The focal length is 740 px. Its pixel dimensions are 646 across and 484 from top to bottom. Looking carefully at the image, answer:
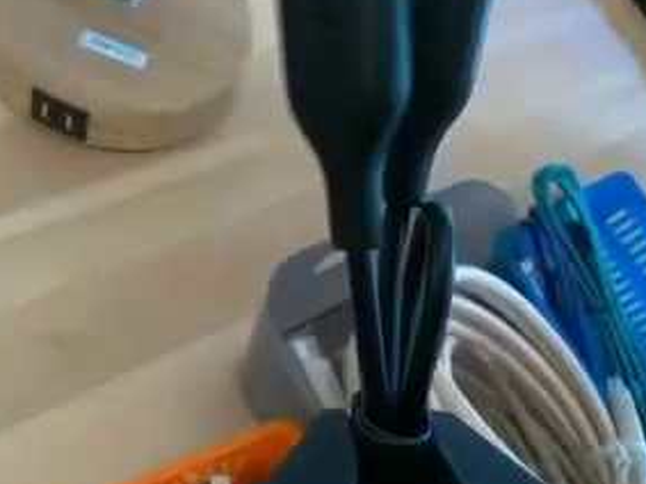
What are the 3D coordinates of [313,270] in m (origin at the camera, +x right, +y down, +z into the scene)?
(-0.004, 0.012, 0.297)

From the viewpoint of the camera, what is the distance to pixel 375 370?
0.096 metres

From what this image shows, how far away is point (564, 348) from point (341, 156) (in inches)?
10.26

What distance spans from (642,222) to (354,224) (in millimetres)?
369

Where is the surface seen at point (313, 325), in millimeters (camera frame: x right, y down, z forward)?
(-4, 33, 286)

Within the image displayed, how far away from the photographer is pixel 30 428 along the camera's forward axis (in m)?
0.302

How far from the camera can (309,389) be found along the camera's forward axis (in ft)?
0.889

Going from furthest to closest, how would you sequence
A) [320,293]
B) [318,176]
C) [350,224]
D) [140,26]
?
[318,176] → [140,26] → [320,293] → [350,224]

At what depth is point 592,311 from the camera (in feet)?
1.215

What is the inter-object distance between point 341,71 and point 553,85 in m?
0.473

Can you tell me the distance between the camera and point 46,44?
355mm

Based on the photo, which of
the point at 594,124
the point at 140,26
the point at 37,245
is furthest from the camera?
the point at 594,124

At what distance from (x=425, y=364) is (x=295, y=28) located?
4.6cm

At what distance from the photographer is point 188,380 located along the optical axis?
0.335m

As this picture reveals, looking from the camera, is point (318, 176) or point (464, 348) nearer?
point (464, 348)

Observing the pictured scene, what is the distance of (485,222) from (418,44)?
26.2cm

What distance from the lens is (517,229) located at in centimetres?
35.9

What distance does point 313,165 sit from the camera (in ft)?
1.378

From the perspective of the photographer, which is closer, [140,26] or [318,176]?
[140,26]

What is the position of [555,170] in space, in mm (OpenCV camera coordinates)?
(113, -34, 366)

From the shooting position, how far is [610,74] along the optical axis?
55.9cm

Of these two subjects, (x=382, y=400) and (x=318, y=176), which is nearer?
(x=382, y=400)
